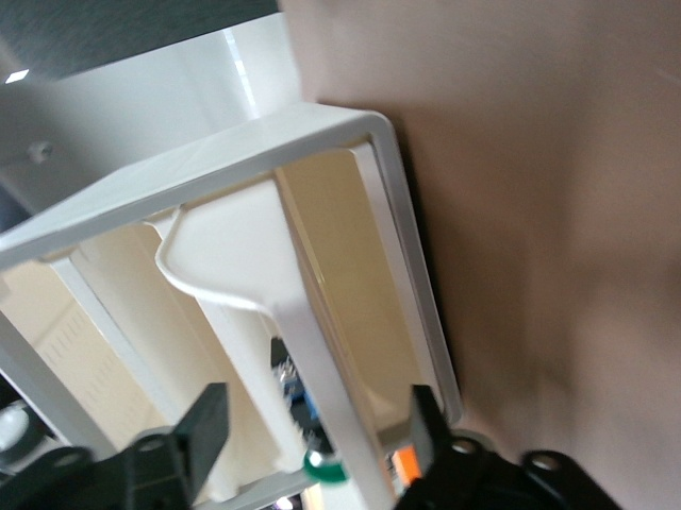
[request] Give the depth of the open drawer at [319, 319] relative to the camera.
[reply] around 16.4 centimetres
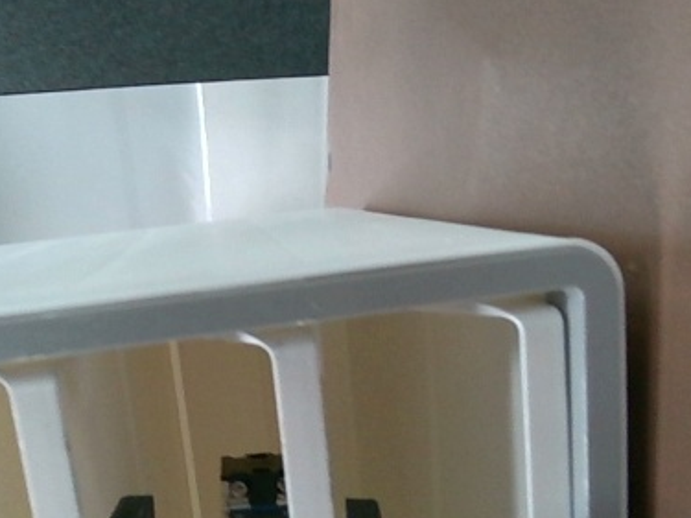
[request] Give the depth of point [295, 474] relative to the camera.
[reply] around 18.6 centimetres
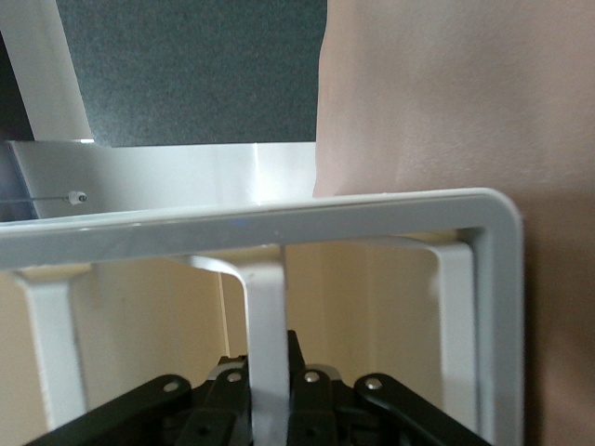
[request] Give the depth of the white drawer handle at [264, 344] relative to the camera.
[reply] around 11.3 centimetres
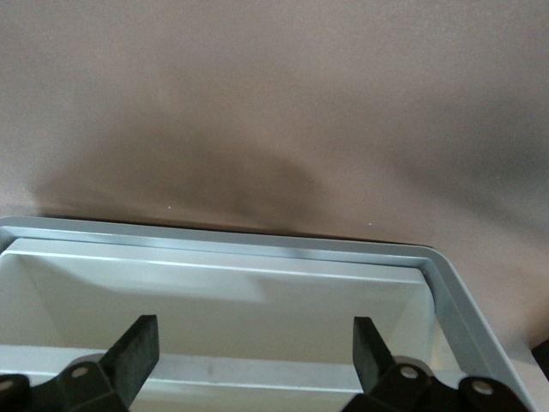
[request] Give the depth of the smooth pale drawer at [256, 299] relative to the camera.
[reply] around 21.1 centimetres
